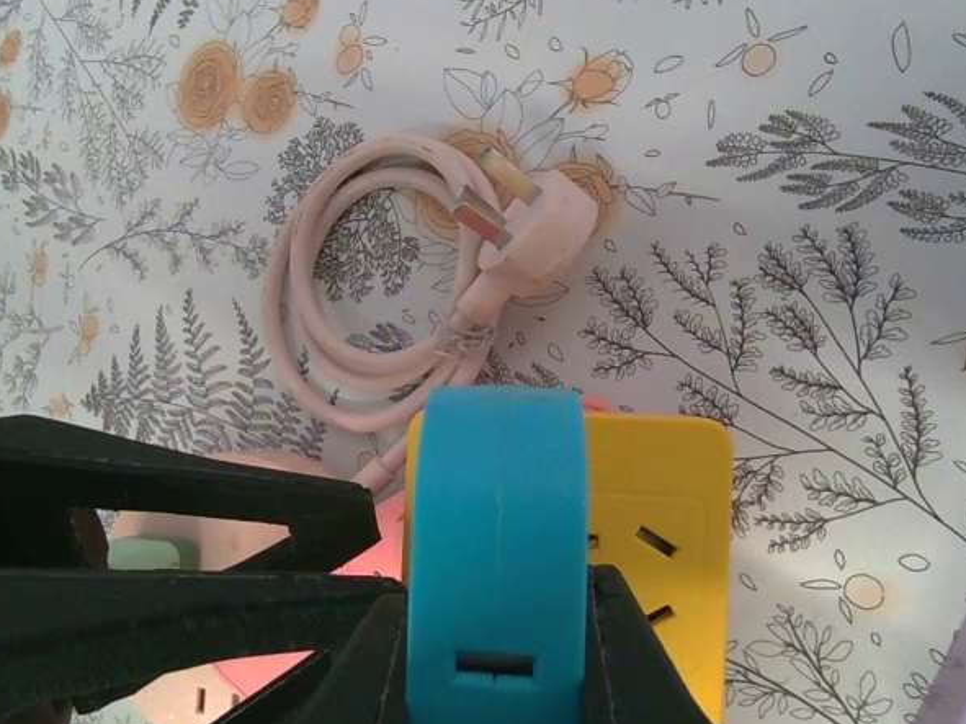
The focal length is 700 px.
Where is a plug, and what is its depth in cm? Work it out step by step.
Location: (540, 232)
Edge pixels: (470, 323), (549, 170)
Size in pixels = √((549 − 470)² + (323 − 170)²) = 172 px
Physical size ≈ 5.0 cm
Depth = focal length × physical size ÷ size in pixels = 700 × 5.0 ÷ 172 = 20.3 cm
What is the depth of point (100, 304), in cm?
34.1
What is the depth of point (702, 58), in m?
0.207
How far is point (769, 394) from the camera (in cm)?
19.3
